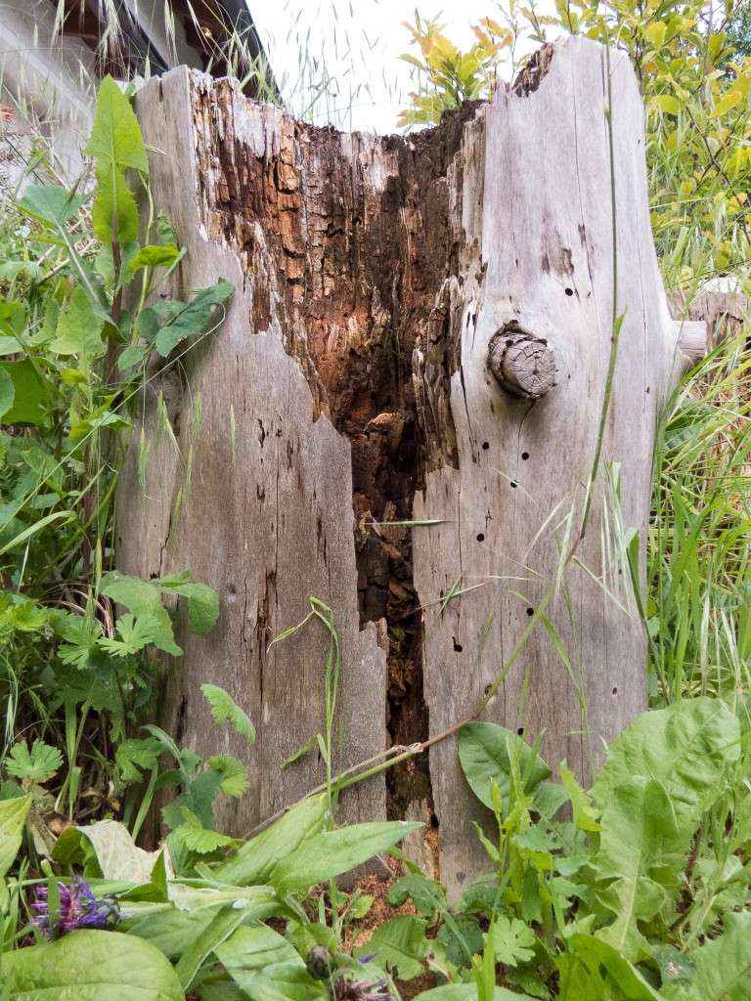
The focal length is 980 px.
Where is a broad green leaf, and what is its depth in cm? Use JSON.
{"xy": [637, 860], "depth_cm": 60.0}
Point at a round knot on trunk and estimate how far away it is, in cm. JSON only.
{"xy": [522, 363], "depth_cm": 69.3}
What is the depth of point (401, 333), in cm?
76.3
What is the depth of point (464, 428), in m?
0.714
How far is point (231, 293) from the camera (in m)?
0.731
